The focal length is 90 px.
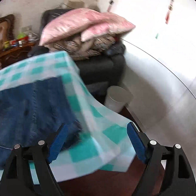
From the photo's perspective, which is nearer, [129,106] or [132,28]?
[132,28]

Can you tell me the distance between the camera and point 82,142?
0.17m

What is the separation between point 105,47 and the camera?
75.4 cm

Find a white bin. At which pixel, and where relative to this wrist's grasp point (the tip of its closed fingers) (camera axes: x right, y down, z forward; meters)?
(117, 98), offset (0.202, -0.037, 0.835)

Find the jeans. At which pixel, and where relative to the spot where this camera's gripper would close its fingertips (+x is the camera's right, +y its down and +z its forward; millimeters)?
[22,111], offset (-183, -7, 38)

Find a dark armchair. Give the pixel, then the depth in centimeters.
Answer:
(102, 68), 77.4 centimeters

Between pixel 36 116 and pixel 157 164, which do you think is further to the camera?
pixel 36 116

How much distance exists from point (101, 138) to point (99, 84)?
2.448 ft

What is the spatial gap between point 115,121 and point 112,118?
16 mm

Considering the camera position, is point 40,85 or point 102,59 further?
point 102,59

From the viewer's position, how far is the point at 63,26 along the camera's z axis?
19.45 inches

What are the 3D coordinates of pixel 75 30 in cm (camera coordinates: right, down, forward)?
(-16.8, -51.0, 54.9)

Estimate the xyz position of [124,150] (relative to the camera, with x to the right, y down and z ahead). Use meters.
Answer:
(0.064, 0.129, 0.194)

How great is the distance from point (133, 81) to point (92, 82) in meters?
0.41

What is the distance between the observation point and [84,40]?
0.64 meters

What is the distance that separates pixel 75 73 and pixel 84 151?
28.1cm

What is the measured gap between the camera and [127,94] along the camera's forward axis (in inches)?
37.48

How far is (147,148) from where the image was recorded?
64mm

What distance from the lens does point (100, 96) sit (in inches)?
40.69

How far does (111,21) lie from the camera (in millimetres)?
592
